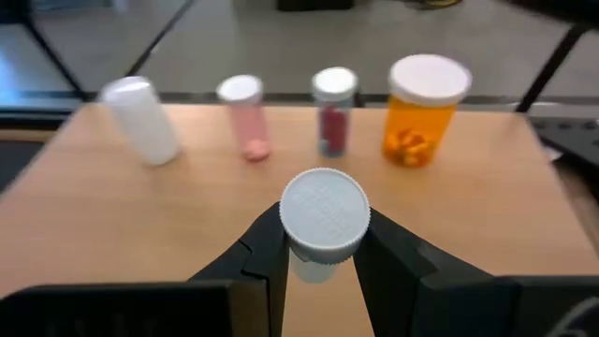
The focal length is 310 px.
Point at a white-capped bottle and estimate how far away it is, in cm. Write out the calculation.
Position in the image: (324, 217)
Opposite edges: (315, 169), (336, 264)
Size in the image = √((336 − 315)² + (264 − 169)²) = 97 px
Real size ≈ 2.9 cm
Depth = focal length × real size / size in the image = 310 × 2.9 / 97 = 9.3 cm
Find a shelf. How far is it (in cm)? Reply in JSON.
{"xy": [140, 225], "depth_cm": 20.5}
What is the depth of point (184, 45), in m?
2.195
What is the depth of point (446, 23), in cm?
212.0
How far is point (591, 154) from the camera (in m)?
0.245
